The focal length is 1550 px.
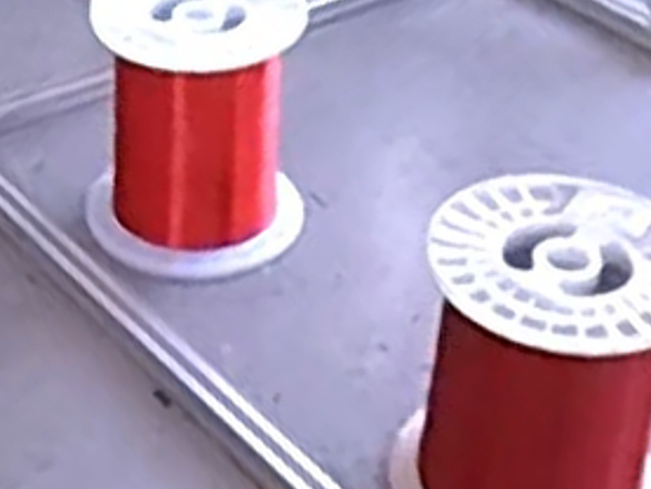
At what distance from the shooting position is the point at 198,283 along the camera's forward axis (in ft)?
4.763

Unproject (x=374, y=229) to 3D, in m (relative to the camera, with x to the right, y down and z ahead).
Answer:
(0.046, -0.015, 1.516)

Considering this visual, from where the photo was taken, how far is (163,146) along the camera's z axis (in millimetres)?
1408

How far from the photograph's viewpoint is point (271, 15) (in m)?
1.403

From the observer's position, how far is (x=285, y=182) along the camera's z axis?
1.512 m

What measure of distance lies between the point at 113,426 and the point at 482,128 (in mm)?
613

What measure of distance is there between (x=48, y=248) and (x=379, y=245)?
0.318 metres

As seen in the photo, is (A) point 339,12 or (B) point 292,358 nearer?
(B) point 292,358

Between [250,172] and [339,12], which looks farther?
[339,12]

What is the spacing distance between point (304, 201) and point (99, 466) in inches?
16.70

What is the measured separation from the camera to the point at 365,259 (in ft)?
4.849

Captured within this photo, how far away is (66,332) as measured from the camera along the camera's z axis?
1388mm

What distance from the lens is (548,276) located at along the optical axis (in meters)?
1.124

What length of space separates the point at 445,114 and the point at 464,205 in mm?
541

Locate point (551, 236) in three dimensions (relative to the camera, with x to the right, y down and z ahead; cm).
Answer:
(16.1, -0.7, 115.7)

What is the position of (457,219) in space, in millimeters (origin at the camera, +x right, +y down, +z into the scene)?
(94, -18, 1154)

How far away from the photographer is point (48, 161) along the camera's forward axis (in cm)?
159.3

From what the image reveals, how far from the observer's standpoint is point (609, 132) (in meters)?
1.709

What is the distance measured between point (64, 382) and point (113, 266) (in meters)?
0.182

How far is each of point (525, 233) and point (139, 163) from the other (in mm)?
423
